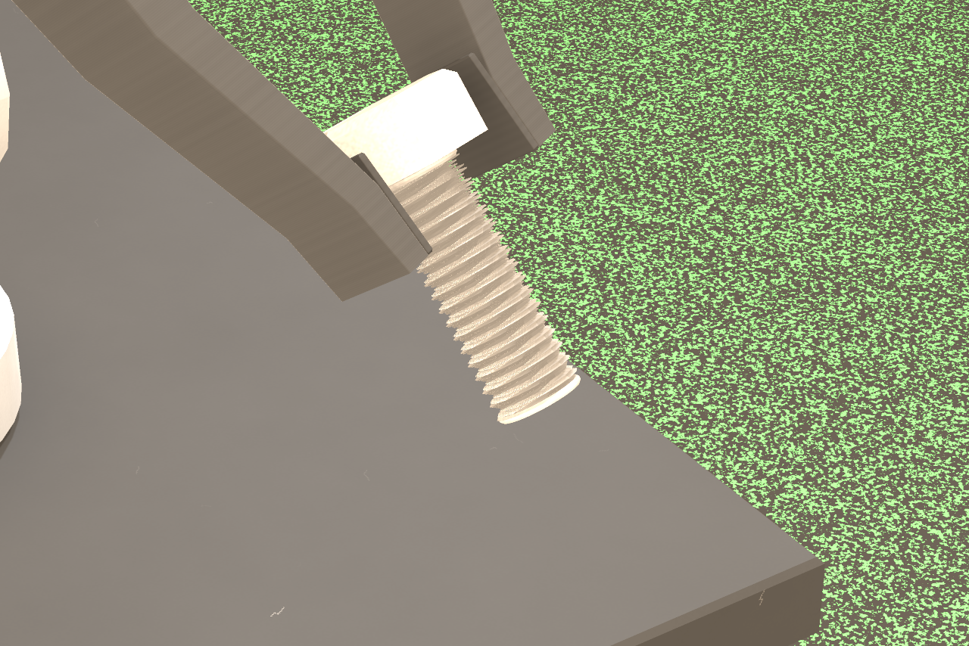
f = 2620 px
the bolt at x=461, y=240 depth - 0.54 metres
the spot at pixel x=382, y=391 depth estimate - 0.85 metres
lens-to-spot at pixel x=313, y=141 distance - 0.51 metres
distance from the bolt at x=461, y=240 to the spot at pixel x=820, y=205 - 2.27 metres
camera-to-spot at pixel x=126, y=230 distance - 0.94 metres
